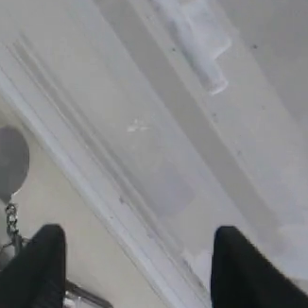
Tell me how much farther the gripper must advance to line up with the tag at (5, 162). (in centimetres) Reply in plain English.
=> The axial distance from the jaws to the tag at (5, 162) is 14.1 cm.
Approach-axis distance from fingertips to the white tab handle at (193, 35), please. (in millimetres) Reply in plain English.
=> For the fingertips to be even with the white tab handle at (193, 35), the arm must advance 14 mm.
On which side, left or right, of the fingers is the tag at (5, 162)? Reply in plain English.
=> To center on the tag at (5, 162), the arm must translate left.
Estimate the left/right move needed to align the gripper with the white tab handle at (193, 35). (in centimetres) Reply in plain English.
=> The left-right offset of the white tab handle at (193, 35) with respect to the end effector is 1.2 cm right.
